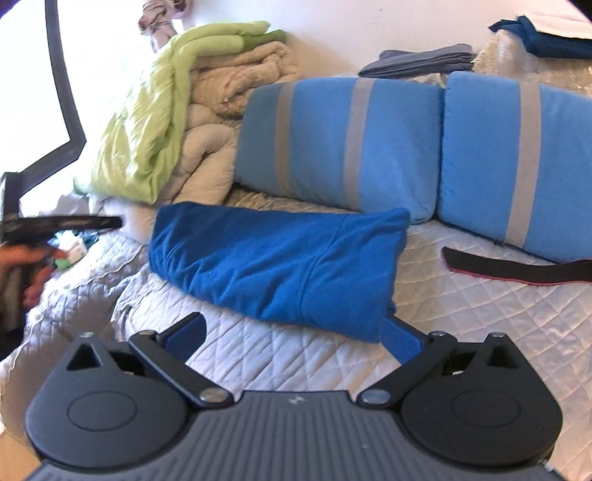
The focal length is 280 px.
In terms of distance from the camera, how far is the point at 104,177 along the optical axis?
53.5 cm

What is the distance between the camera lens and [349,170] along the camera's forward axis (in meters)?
0.588

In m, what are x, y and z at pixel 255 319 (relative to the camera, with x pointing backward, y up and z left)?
(-0.416, -0.104, 0.065)

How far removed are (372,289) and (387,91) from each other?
425 mm

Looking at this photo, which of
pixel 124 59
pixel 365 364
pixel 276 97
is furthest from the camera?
pixel 124 59

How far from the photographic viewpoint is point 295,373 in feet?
1.084

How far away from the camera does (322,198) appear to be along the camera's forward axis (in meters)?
0.673

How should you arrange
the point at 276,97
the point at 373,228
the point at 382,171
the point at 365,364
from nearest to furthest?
the point at 365,364 → the point at 373,228 → the point at 382,171 → the point at 276,97

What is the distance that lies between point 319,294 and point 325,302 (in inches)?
0.58

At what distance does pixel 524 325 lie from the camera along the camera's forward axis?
29.5 cm

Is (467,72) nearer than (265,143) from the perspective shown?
Yes

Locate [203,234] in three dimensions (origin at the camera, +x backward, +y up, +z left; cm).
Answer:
(-53.4, 3.5, 18.8)

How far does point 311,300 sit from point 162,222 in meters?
0.368

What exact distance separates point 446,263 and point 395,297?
0.402ft

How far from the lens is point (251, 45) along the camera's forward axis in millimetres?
745

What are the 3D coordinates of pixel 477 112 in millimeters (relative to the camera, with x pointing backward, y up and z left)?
(-380, 259, -335)

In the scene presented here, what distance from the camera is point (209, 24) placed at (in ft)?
2.030

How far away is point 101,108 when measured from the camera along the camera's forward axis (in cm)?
111.6

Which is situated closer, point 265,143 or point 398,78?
point 398,78

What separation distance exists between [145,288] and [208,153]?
41.3cm

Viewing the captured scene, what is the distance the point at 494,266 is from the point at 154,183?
0.734 metres

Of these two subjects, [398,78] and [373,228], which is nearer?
[373,228]

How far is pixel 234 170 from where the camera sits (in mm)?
777
